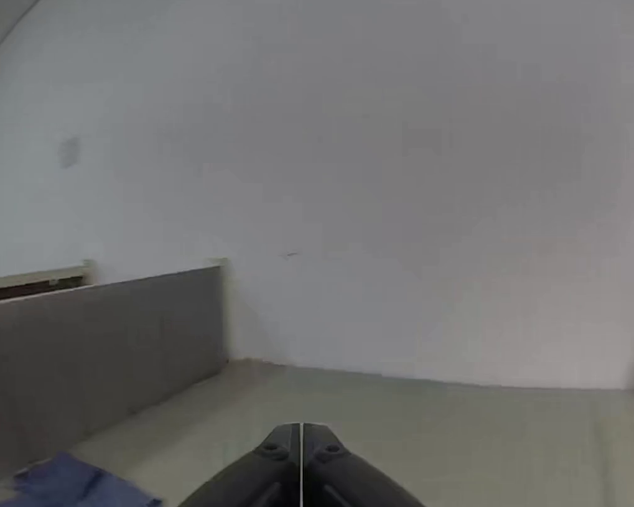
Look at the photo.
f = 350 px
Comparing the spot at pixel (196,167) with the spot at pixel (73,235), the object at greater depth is the spot at pixel (73,235).
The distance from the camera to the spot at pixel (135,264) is 1.49 m.
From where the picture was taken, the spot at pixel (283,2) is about 1.14 m away.
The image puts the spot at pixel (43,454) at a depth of 0.54 m.
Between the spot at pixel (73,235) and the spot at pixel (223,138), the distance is 1.16 m.
